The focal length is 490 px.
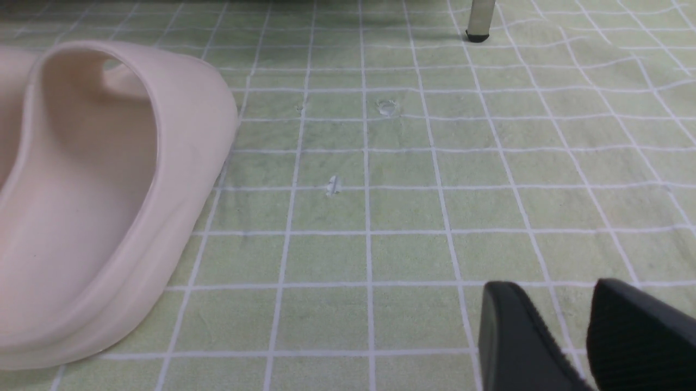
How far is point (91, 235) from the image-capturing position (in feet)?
0.922

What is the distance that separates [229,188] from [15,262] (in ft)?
0.400

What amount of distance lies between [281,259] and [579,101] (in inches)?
10.39

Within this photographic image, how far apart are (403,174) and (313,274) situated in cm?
9.7

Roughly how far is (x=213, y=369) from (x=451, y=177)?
18.1 cm

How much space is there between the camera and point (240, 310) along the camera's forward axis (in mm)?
253

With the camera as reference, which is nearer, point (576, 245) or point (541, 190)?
point (576, 245)

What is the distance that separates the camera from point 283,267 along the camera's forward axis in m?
0.272

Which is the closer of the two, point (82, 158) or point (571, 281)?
point (571, 281)

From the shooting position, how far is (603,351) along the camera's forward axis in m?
0.107

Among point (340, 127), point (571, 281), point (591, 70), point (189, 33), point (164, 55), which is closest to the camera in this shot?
point (571, 281)

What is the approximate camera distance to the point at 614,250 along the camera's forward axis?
27.3 cm

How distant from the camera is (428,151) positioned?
340 millimetres

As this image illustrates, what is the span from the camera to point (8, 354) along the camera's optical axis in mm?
209

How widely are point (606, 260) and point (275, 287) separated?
0.179 m

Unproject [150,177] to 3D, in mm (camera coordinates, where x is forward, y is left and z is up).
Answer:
(312, 131, 17)

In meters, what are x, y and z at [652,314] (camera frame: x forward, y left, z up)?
(0.092, -0.055, -0.021)

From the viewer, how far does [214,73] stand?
0.339m

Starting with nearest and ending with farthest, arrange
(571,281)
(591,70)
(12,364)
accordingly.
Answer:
(12,364), (571,281), (591,70)

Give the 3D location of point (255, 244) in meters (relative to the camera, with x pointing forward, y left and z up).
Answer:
(0.285, 0.060, -0.023)

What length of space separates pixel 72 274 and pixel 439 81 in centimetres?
29.5

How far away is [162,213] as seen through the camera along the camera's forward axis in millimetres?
238
